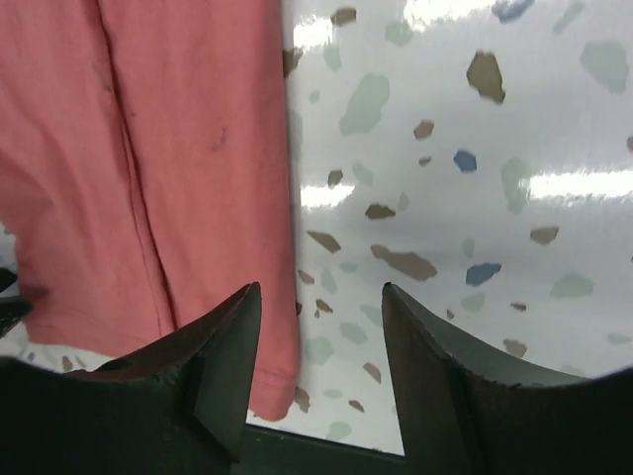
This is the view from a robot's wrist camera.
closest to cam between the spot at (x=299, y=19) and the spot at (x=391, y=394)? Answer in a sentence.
Comparing how far the spot at (x=299, y=19) and the spot at (x=391, y=394) are from the camera, the nearer is the spot at (x=299, y=19).
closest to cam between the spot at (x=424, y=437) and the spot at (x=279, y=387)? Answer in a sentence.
Comparing how far the spot at (x=424, y=437) and the spot at (x=279, y=387) are from the camera, the nearer is the spot at (x=424, y=437).
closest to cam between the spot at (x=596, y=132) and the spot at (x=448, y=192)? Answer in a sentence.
Comparing how far the spot at (x=596, y=132) and the spot at (x=448, y=192) are from the camera, the nearer is the spot at (x=596, y=132).
